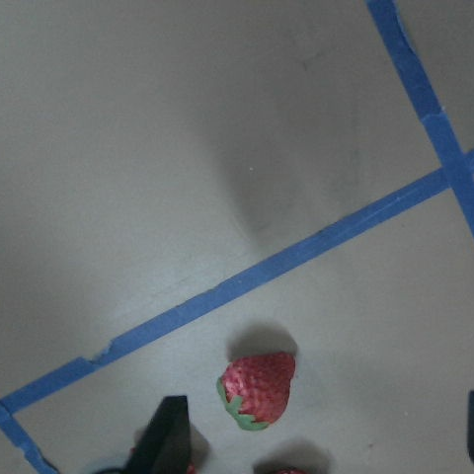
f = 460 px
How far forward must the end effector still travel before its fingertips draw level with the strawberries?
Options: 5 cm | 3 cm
3 cm
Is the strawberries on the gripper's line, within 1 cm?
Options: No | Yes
No
